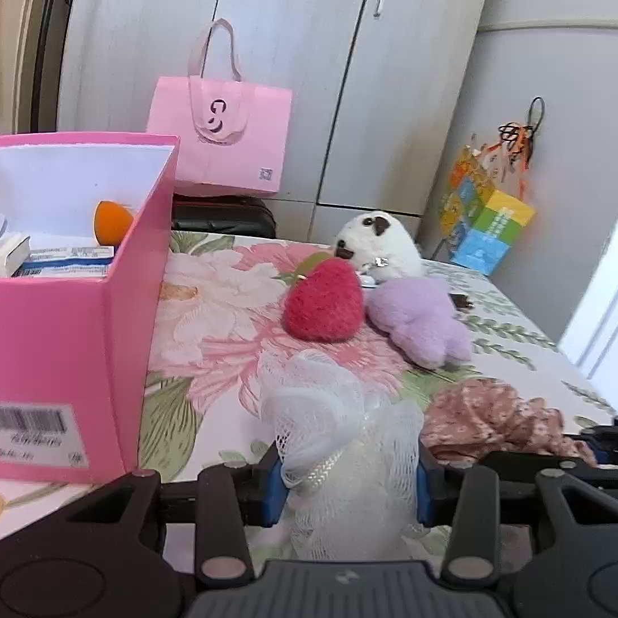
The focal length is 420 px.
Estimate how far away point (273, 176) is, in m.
0.85
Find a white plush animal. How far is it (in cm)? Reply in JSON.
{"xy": [375, 240], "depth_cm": 35.7}
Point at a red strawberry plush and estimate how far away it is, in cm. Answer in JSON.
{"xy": [325, 309], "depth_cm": 29.4}
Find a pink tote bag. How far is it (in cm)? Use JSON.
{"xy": [231, 126], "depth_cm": 79.3}
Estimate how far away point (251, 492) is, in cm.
10.3
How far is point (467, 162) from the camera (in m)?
0.89
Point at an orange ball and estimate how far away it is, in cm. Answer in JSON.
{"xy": [112, 217], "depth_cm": 31.9}
